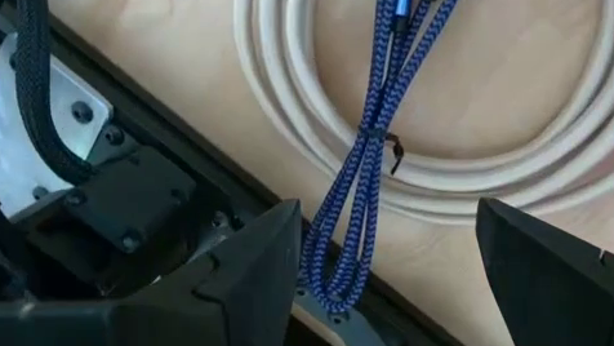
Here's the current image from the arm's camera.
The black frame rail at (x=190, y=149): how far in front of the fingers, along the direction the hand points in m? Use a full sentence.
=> For the fingertips to be even with the black frame rail at (x=190, y=149), the arm must advance 0.053 m.
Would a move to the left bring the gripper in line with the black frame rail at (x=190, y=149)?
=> yes
